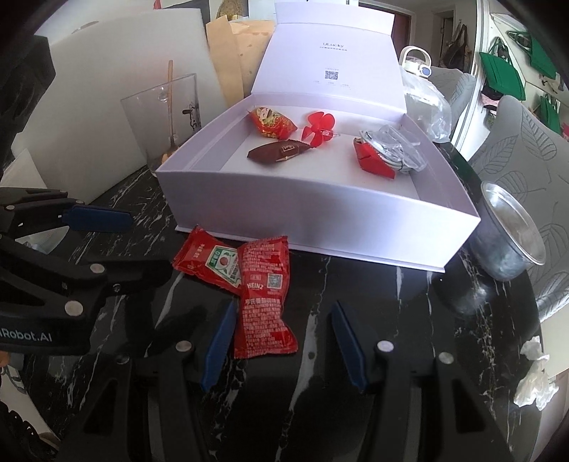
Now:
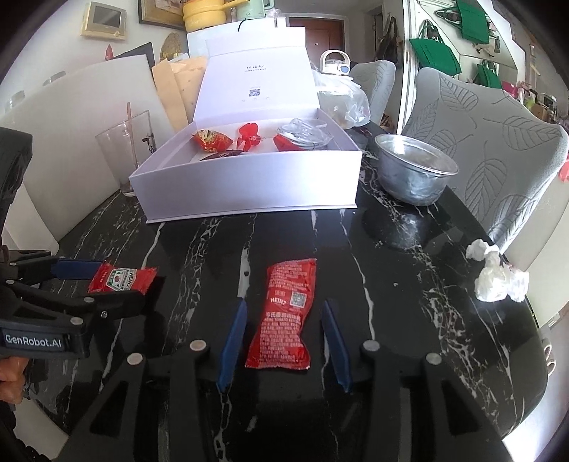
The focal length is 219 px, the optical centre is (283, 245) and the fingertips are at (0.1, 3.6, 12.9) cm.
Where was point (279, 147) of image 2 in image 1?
[361, 156]
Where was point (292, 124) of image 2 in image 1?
[382, 132]
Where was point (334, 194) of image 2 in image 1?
[429, 255]
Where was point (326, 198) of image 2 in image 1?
[419, 257]
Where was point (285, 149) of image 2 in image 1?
[370, 165]
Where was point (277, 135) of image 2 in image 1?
[362, 140]
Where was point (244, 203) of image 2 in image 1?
[317, 240]
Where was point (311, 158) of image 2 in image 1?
[417, 211]
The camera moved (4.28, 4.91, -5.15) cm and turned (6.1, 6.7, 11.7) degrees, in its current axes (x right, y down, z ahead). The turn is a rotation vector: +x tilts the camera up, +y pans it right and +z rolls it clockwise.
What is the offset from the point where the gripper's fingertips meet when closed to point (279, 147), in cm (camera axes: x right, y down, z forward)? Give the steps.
Same point in image 1: (361, 156)
Lens distortion: too large to triangulate
Estimated depth ≈ 27.1 cm
Right of the camera ≈ -0.5 cm
Down from the camera ≈ -13.1 cm
Offset = (right, down, depth) - fingertips = (-0.5, -13.1, 27.1) - (0.1, 3.6, 12.9) = (-0.6, -16.7, 14.2) cm
Would closing now pinch that exact spot? no
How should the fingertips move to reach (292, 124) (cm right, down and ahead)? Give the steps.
Same point in image 1: (382, 132)
Lens distortion: too large to triangulate
Estimated depth ≈ 25.2 cm
Right of the camera ≈ 1.2 cm
Down from the camera ≈ -15.6 cm
Offset = (right, down, depth) - fingertips = (1.2, -15.6, 25.2) - (0.1, 3.6, 12.9) = (1.1, -19.2, 12.3) cm
Would closing now pinch that exact spot? no
